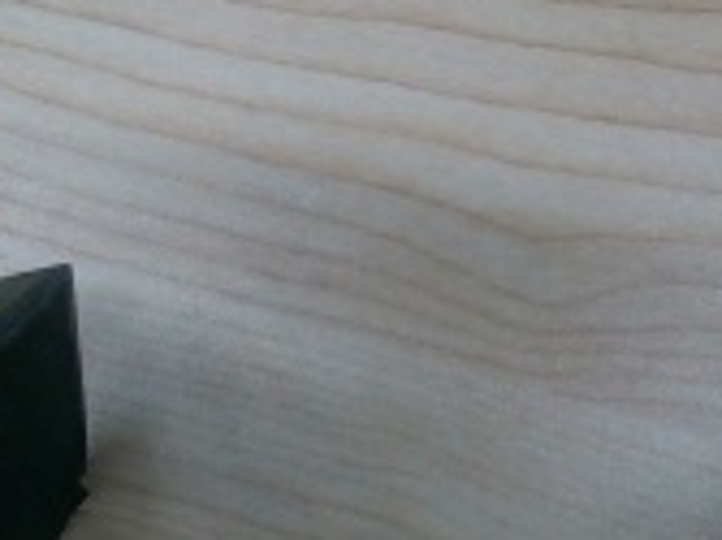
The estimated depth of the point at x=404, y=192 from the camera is 11.7 cm.
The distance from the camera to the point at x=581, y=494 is 9.8 cm.
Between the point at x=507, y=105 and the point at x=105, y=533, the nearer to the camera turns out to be the point at x=105, y=533.
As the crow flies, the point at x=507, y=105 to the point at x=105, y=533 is 7.2 cm.
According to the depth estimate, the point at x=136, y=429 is 10.3 cm from the camera.
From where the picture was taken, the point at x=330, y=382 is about 10.5 cm away.
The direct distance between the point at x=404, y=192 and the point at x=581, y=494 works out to 4.2 cm.
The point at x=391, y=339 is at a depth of 10.7 cm.
